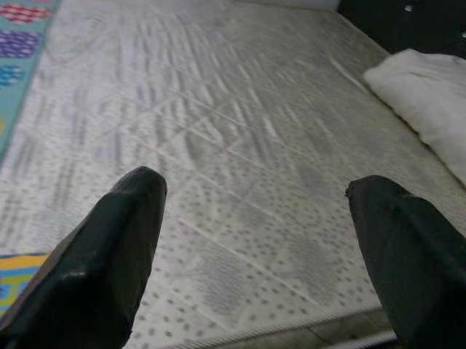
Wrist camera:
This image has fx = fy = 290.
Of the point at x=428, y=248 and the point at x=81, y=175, the point at x=428, y=248 is higher.
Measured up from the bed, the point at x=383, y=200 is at 35.7 centimetres.
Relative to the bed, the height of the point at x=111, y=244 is 35.3 centimetres.
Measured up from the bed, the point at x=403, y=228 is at 36.0 centimetres.
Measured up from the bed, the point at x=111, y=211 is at 35.2 centimetres.
